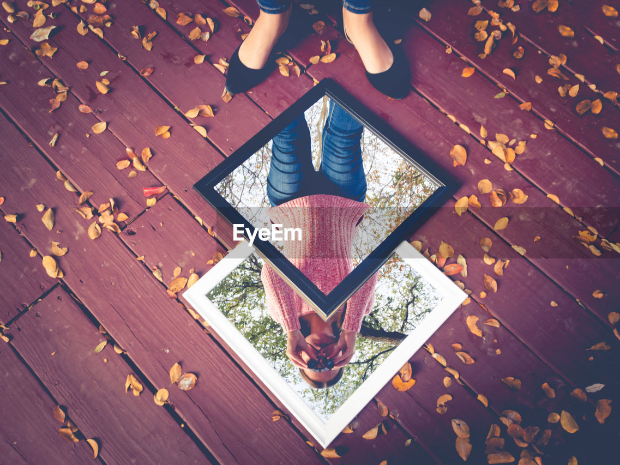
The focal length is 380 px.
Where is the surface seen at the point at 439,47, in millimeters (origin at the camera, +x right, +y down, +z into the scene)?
(470, -672, 1359)

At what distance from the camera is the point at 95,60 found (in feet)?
4.62

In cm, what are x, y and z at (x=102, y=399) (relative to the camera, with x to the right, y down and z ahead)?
(-64, 51, 118)

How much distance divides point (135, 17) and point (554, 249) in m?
1.69

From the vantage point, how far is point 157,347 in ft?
3.94

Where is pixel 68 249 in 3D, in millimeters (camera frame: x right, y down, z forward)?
(-792, 55, 1268)

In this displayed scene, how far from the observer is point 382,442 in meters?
1.11

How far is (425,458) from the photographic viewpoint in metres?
1.10

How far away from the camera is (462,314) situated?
1163 mm

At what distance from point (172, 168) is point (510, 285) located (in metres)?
1.18

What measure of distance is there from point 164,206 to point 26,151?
0.55 metres

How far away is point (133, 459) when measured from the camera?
45.1 inches

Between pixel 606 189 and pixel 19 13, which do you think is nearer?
pixel 606 189

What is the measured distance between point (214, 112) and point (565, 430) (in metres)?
1.49

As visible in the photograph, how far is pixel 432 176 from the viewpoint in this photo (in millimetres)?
1218

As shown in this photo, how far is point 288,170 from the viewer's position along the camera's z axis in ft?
3.96

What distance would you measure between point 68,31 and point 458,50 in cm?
145

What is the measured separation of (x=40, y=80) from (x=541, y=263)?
1.85 metres

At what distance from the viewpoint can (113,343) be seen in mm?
1216

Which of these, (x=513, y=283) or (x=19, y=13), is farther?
(x=19, y=13)
